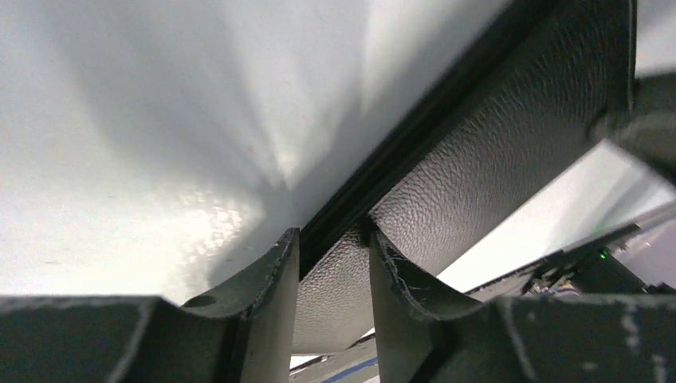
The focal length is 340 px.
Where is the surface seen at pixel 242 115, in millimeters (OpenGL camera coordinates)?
(-31, 24, -108)

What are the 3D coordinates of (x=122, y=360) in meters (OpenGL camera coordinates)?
(-0.020, -0.015, -0.031)

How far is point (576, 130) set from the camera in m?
0.171

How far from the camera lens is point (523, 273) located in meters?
0.400

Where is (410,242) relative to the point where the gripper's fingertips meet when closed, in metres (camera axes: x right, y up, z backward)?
(0.039, -0.007, -0.032)

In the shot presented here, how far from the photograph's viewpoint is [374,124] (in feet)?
0.446

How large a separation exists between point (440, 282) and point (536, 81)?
0.096 meters

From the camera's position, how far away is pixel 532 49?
121 mm

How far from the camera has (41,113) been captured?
84 millimetres

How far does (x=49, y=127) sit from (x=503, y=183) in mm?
185

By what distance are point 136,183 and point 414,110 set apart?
104 millimetres

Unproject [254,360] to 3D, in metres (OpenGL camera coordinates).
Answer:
(-0.015, -0.030, -0.061)

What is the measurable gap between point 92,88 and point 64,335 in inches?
2.96

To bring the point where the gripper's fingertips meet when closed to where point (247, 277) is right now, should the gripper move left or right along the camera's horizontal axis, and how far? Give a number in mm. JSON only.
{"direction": "left", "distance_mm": 23}

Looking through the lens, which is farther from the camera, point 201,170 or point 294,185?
point 294,185

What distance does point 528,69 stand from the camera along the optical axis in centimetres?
12.7

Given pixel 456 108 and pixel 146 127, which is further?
pixel 456 108

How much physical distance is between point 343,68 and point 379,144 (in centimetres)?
4.2

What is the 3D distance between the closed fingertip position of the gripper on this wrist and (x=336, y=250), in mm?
11

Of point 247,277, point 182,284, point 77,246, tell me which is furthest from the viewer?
point 182,284

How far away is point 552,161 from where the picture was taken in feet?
0.607

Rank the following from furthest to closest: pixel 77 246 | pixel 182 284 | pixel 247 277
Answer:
pixel 182 284
pixel 77 246
pixel 247 277

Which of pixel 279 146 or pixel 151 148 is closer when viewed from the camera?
pixel 151 148

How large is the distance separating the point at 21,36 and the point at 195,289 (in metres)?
0.115

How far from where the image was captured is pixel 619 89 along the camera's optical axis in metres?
0.158

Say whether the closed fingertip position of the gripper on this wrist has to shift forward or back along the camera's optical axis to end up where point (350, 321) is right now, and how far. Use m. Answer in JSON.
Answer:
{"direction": "forward", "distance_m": 0.089}

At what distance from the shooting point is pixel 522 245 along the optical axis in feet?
1.069
